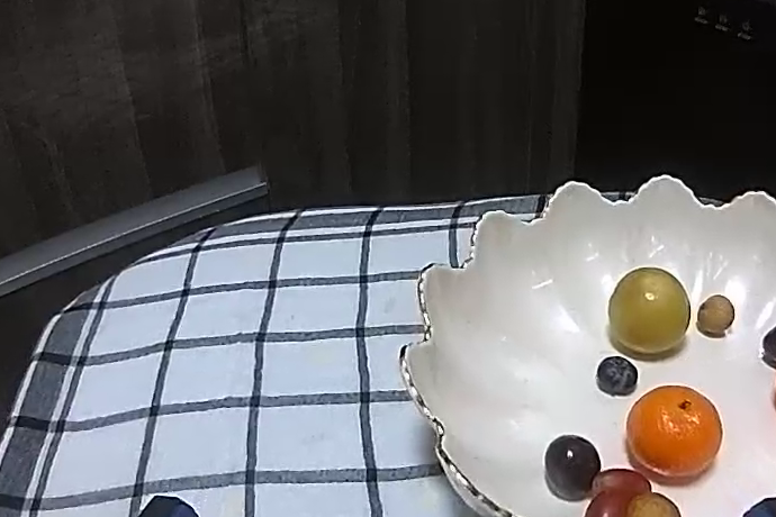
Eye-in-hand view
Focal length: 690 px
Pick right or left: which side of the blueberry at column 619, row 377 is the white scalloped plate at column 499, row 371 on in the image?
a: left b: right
a
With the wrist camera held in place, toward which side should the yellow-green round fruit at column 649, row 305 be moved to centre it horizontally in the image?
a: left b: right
a
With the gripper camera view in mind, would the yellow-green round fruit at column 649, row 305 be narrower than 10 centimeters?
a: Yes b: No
a
